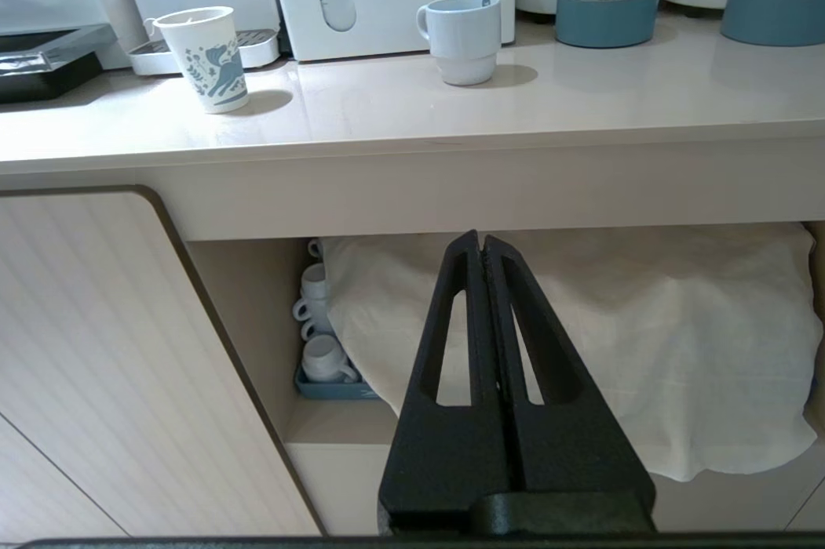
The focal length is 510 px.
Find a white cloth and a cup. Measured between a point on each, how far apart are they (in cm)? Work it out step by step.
White cloth: pixel (682, 300), depth ≈ 68.1 cm
Cup: pixel (458, 24), depth ≈ 49.4 cm
Offset in the image plane ≈ 41.2 cm
Depth offset = 68.1 - 49.4 = 18.7 cm
Total distance = sqrt(offset in the image plane^2 + depth offset^2) = sqrt(41.2^2 + 18.7^2) = 45.2 cm
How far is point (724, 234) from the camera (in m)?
0.734
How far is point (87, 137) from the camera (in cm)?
51.4
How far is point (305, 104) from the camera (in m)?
0.534
